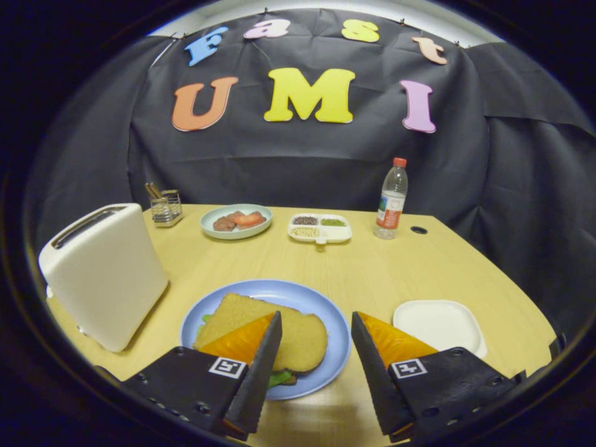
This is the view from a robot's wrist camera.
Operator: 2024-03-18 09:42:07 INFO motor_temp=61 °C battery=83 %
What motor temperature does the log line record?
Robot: 61 °C
Operator: Check whether the distance from the camera to the white divided dish @ [320, 228] exceeds 10 in. (Y/N)
Robot: Y
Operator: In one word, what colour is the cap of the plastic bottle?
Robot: Red
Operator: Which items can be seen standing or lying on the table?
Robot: There is a toaster, a sandwich on a plate, a plate of food, a divided dish, a bottle, a small wire holder and an empty white dish.
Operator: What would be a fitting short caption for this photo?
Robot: Robot gripper over a breakfast table
Operator: Depth of the blue plate @ [333, 322] from the viewer? (Unit: inches)
Robot: 8.5 in
